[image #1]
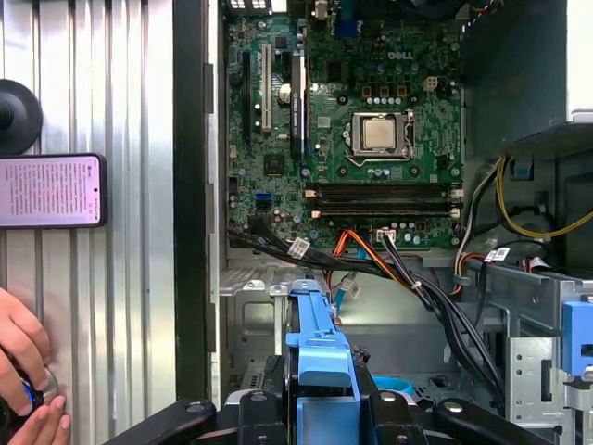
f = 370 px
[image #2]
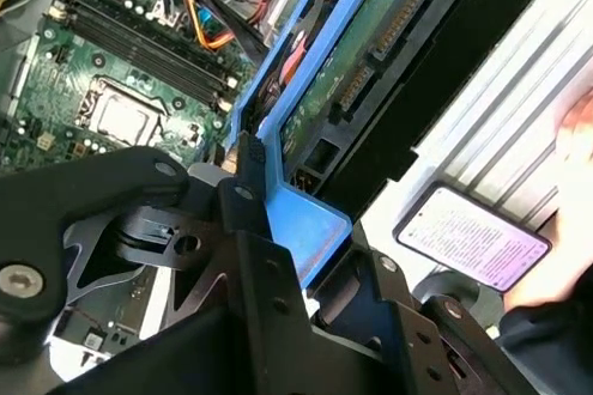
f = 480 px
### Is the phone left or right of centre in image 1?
Left

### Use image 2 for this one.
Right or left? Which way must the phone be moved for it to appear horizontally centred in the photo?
Left

